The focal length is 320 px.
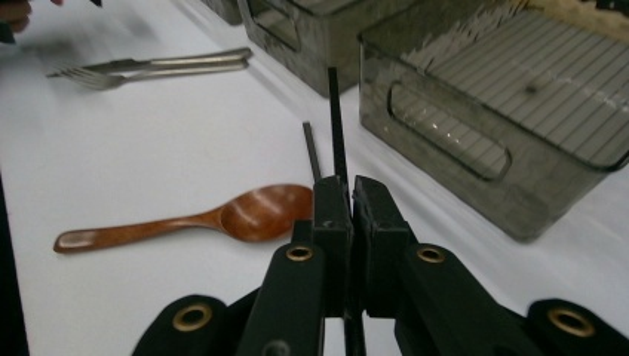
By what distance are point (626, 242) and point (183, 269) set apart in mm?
266

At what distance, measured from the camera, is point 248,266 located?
0.665 ft

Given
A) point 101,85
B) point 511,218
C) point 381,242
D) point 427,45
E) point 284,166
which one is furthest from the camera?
point 101,85

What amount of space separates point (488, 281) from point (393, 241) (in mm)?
142

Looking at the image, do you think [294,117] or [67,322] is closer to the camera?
[67,322]

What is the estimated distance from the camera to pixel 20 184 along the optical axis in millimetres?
267

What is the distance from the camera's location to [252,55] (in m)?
0.338

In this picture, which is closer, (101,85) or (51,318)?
(51,318)

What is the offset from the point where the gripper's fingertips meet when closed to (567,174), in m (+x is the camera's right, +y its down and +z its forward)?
(0.106, -0.008, 0.033)

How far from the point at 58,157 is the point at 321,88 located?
0.238m

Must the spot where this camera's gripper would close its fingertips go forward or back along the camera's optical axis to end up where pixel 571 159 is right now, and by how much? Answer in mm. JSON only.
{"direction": "forward", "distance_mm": 27}

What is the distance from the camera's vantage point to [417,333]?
0.207 feet

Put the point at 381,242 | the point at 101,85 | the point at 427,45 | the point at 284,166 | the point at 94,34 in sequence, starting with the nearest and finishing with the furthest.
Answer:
the point at 381,242 < the point at 284,166 < the point at 427,45 < the point at 101,85 < the point at 94,34

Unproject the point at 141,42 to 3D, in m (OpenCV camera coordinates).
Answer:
(-0.206, -0.162, 0.382)

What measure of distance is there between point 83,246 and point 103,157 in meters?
0.088

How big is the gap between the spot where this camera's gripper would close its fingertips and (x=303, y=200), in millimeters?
96

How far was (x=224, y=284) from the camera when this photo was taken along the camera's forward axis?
0.197m

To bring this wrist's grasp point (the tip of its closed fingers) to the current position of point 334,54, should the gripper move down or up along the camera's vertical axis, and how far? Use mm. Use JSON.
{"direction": "up", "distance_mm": 104}

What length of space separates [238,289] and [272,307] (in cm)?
15.3

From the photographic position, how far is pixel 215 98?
30.4 centimetres

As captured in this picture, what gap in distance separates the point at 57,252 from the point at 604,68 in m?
0.450

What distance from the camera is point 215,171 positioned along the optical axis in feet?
0.824

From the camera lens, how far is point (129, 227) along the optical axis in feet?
0.721

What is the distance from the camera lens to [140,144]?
0.916 ft

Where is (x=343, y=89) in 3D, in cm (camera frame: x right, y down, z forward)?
(2.6, -7.8, 28.5)

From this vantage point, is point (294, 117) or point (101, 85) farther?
point (101, 85)

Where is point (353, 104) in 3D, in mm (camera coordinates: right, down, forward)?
(34, -63, 279)
